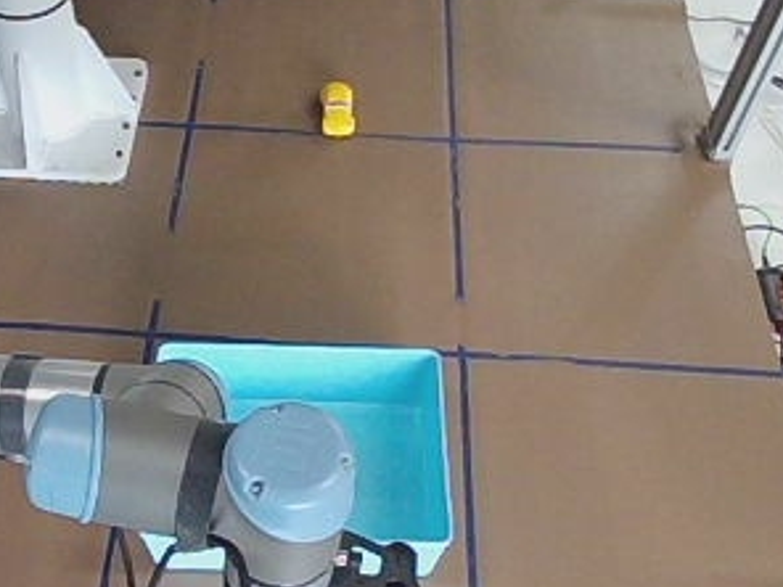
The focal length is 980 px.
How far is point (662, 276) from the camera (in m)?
1.310
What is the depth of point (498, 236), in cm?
135.5
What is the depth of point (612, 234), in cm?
135.5
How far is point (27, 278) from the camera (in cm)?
131.0
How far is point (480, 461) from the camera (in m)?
1.148
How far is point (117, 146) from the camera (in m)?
1.433
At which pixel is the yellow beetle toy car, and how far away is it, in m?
(337, 96), 1.475 m
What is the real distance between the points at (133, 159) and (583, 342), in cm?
68.5
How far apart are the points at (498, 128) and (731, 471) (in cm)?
62.6
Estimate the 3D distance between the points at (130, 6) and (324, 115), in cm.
42.8
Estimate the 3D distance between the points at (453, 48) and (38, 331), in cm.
82.8
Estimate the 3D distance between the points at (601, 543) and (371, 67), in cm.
85.8
